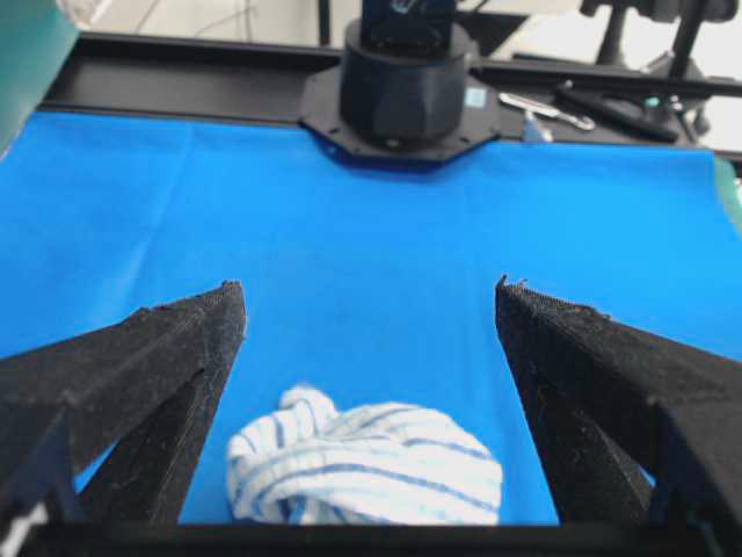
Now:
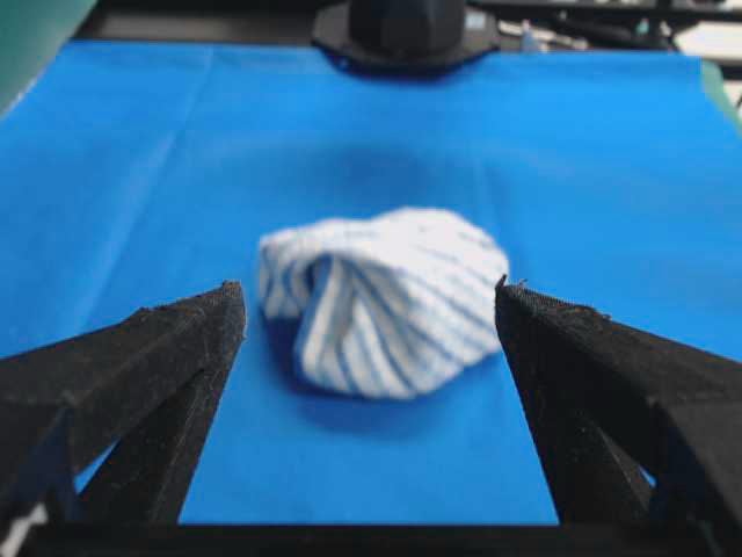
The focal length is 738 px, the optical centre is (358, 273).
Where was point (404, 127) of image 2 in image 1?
[394, 239]
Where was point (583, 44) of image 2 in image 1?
[589, 124]
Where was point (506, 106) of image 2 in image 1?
[505, 211]
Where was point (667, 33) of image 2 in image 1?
[678, 108]
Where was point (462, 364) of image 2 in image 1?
out of view
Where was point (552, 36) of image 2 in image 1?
[555, 113]
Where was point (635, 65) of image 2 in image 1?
[644, 160]
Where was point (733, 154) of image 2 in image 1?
out of view
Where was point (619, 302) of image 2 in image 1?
hidden
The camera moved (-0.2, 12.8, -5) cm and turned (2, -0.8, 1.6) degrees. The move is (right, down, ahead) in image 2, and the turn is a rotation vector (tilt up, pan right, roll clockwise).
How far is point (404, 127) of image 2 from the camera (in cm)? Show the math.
Same point in image 1: (394, 239)
Lens distortion: small
Without the rotation = (394, 239) rotated by (-2, 0.8, -1.6) degrees = (404, 264)
Parallax in y = 264 - 127 = 137 px
Pixels from centre = 264 - 273 = -9 px
Depth = (focal length * move down - pixels from centre * move ahead) / parallax = (738 * 12.8 - (-9) * (-5)) / 137 = (9446.4 - 45) / 137 = 9401.4 / 137 = 68.6 cm
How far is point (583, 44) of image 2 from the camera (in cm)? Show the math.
Same point in image 1: (589, 124)
Lens distortion: small
Without the rotation = (589, 124) rotated by (-2, 0.8, -1.6) degrees = (595, 144)
Parallax in y = 144 - 44 = 100 px
Pixels from centre = 144 - 273 = -129 px
Depth = (focal length * move down - pixels from centre * move ahead) / parallax = (738 * 12.8 - (-129) * (-5)) / 100 = (9446.4 - 645) / 100 = 8801.4 / 100 = 88.0 cm
